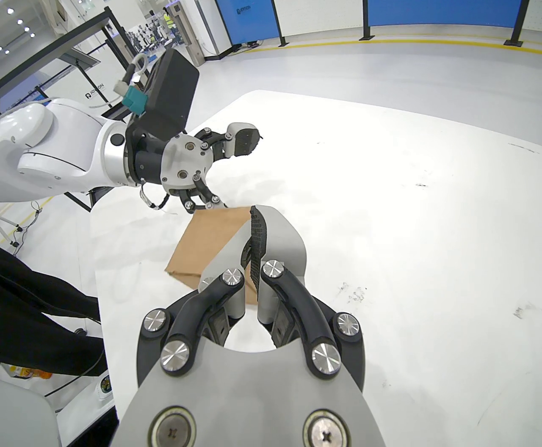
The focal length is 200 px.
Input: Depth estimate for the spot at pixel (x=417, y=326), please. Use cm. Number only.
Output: 18
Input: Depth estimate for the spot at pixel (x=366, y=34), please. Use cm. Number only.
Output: 213
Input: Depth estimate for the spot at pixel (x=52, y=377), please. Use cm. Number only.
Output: 102
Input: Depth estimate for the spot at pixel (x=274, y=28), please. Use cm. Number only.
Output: 287
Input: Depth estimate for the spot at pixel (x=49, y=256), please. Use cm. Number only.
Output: 170
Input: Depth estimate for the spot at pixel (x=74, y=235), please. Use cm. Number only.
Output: 174
